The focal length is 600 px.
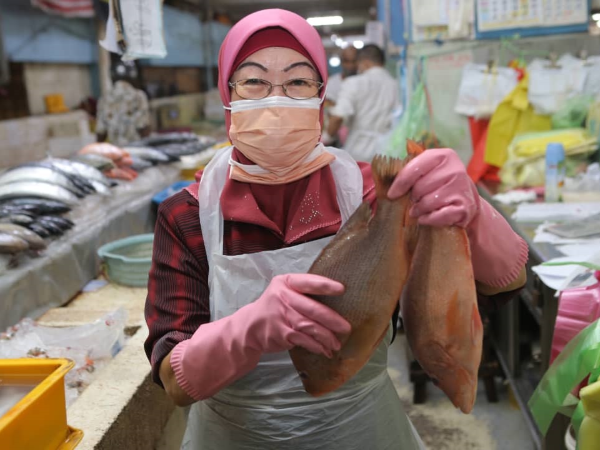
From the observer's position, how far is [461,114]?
5176mm

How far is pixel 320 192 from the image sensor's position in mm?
1520

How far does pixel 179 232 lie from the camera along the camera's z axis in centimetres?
148

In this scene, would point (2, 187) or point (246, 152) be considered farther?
point (2, 187)

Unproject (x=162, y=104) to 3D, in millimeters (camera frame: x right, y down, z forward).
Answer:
(-2789, -2458, 12184)

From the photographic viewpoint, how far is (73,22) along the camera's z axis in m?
9.42

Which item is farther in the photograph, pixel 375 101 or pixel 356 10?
pixel 356 10

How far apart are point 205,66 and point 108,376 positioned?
14766 millimetres

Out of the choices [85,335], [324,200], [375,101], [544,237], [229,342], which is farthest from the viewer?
[375,101]

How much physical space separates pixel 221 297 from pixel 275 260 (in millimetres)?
159

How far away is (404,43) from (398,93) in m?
0.83

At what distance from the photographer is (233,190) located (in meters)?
1.51

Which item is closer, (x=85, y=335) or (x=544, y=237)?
(x=85, y=335)

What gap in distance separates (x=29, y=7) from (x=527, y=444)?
7.90 m

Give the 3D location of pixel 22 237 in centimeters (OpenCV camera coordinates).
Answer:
(-134, 6, 289)

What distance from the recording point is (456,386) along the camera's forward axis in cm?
129

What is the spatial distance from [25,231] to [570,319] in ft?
8.05

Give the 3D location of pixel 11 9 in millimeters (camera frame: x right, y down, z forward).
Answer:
(-3677, -2745, 7601)

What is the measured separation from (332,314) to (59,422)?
772 millimetres

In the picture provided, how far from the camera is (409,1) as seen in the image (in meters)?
5.50

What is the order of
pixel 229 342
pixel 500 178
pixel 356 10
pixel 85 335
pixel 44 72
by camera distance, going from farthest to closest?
pixel 356 10 → pixel 44 72 → pixel 500 178 → pixel 85 335 → pixel 229 342

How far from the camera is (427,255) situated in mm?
1240

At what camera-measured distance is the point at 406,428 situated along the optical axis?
63.9 inches
